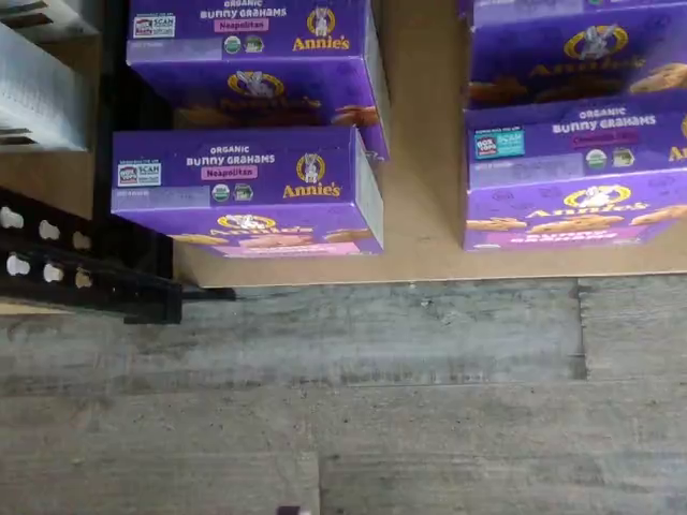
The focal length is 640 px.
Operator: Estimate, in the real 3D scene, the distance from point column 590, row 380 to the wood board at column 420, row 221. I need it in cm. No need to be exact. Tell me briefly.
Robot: From point column 590, row 380 to the wood board at column 420, row 221 it is 20cm.
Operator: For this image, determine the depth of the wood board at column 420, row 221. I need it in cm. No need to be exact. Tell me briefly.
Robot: Measured from the camera, the wood board at column 420, row 221 is 54cm away.
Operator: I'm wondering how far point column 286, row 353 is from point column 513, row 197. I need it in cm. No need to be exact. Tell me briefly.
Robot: A straight line from point column 513, row 197 to point column 286, row 353 would be 32cm long.
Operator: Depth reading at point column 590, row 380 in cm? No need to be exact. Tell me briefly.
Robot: From where the picture was taken, point column 590, row 380 is about 57cm away.
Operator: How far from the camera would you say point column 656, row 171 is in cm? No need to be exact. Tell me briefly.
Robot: The depth of point column 656, row 171 is 32cm.
